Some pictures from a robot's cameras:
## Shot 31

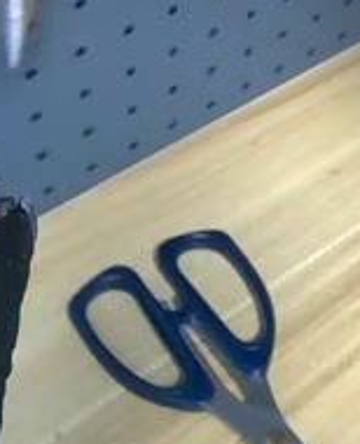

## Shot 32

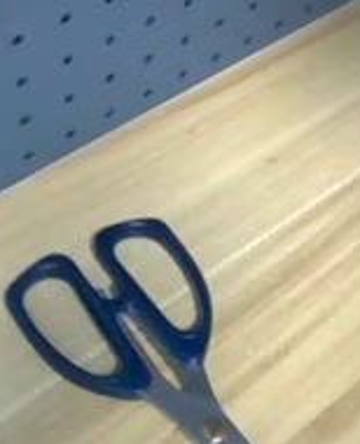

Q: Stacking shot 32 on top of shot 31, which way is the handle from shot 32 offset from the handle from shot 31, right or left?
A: Left.
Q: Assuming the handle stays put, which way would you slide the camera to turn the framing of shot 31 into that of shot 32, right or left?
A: Right.
